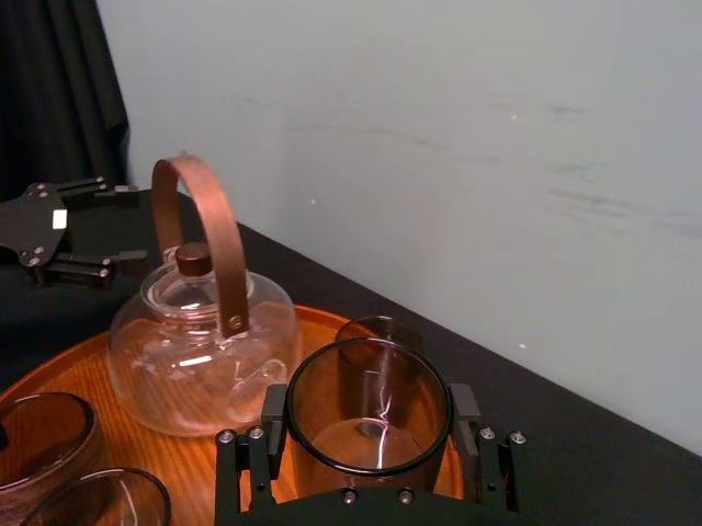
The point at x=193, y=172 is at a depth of 26.1 cm.
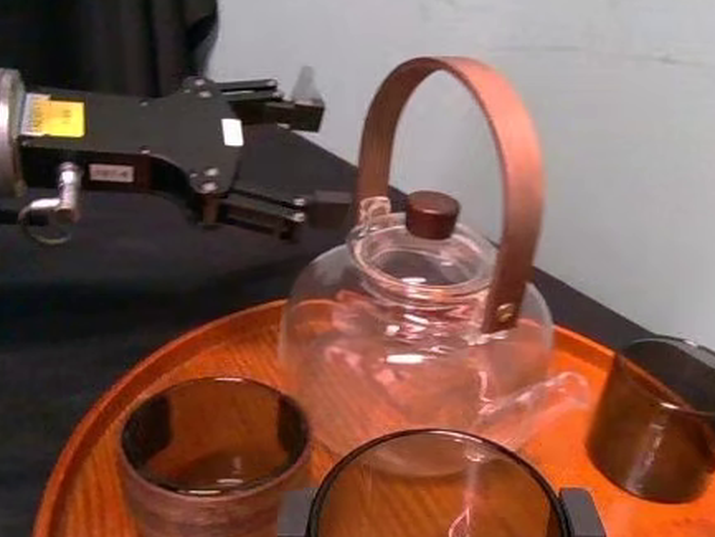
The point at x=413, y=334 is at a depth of 29.2 cm.
